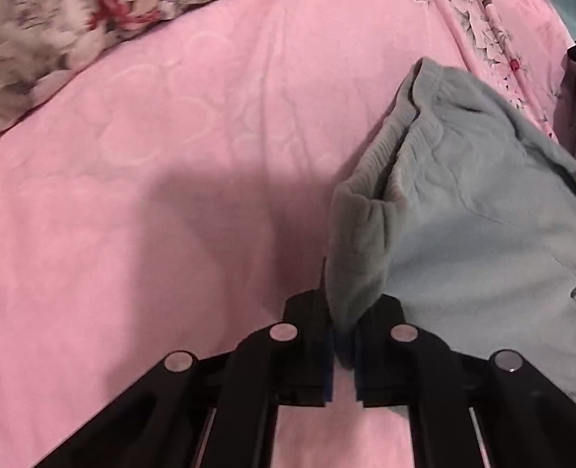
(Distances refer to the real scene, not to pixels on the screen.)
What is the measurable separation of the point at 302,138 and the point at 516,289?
153mm

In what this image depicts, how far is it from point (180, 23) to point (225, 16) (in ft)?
0.104

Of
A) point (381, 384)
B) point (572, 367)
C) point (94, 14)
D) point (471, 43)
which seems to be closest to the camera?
point (381, 384)

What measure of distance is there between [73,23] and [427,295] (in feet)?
0.693

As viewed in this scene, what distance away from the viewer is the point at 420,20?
0.251 meters

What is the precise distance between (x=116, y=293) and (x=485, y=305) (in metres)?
0.177

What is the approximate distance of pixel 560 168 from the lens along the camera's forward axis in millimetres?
205

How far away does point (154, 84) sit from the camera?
16.1 cm

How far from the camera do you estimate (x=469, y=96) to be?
211mm

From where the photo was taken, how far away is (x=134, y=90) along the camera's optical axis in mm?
155

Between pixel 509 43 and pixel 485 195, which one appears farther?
pixel 509 43

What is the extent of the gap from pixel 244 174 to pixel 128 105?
0.073m

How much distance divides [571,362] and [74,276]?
295 millimetres

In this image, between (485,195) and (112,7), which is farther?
(485,195)

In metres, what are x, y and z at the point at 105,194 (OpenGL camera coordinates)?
(-0.084, 0.015, -0.139)

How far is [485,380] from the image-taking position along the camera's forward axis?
0.065 meters

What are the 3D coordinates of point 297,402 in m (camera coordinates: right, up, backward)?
(0.001, -0.040, -0.074)

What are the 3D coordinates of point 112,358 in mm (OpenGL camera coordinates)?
(-73, -53, -119)

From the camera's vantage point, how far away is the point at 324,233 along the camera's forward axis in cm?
17.2

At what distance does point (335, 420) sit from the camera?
0.456 feet

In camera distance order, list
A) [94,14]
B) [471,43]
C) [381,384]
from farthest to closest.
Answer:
1. [471,43]
2. [94,14]
3. [381,384]

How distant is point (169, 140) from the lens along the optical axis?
0.519 ft

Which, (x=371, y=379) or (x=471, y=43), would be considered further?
(x=471, y=43)
